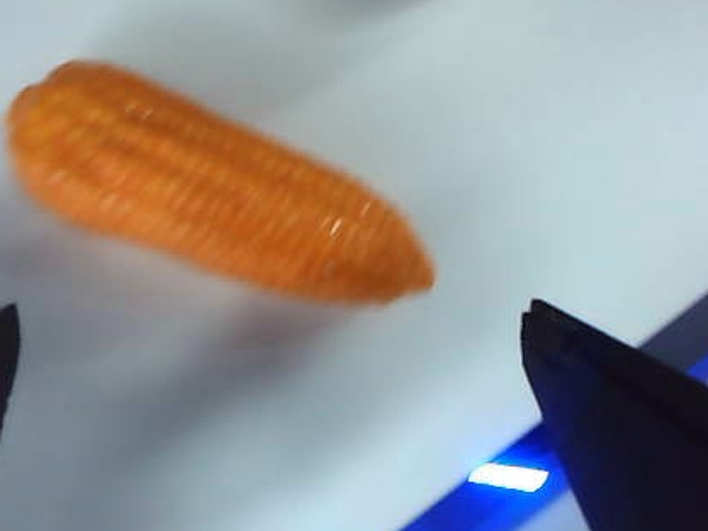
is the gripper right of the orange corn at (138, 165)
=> Yes
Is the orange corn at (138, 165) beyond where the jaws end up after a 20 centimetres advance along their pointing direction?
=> No
